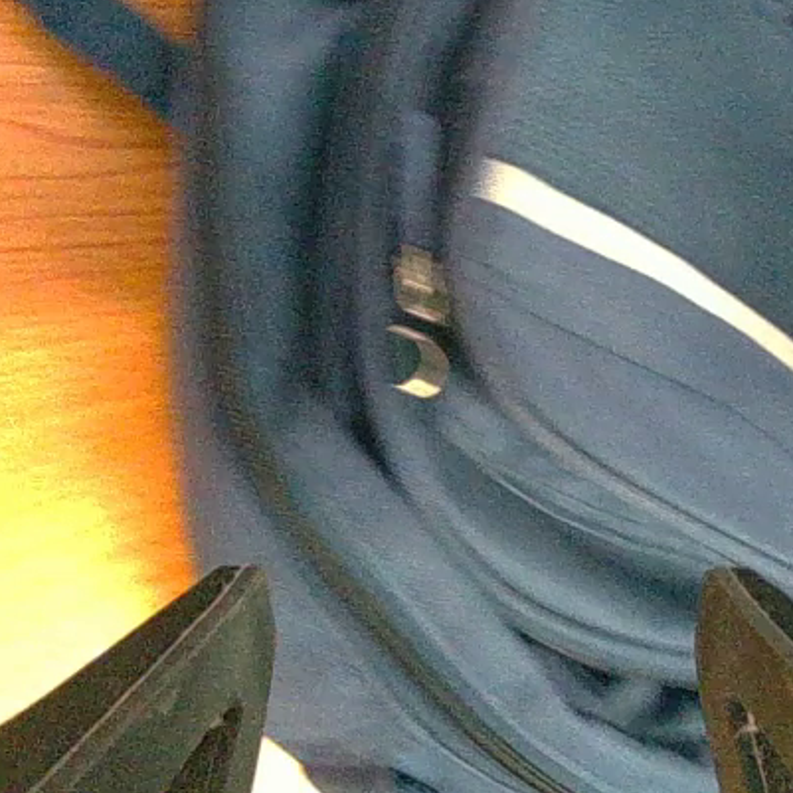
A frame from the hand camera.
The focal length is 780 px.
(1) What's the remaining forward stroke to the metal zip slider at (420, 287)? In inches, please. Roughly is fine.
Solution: The metal zip slider at (420, 287) is 3in ahead.
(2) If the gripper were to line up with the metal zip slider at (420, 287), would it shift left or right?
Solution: Should be left.
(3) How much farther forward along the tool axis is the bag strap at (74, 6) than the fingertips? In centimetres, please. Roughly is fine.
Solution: 15cm.
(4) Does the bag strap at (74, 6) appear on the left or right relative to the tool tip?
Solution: Left, I think.
